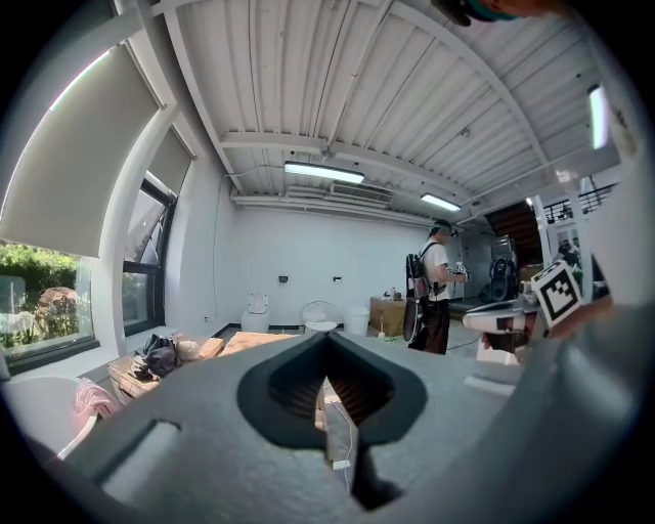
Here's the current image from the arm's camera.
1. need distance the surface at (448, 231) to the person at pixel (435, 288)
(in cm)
62.6 centimeters
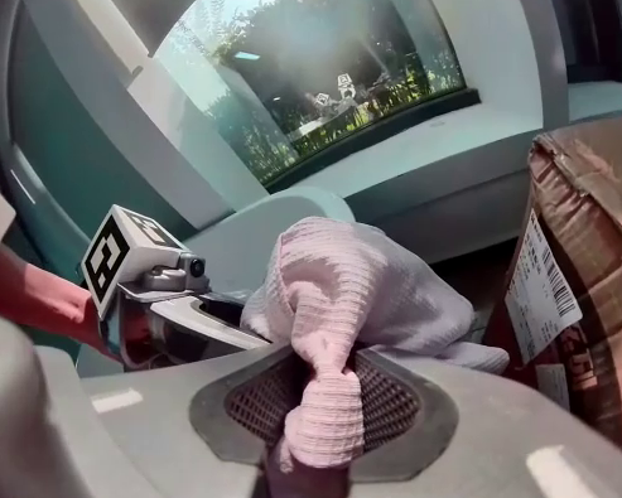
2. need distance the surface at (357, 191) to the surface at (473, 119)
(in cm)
40.5 centimeters
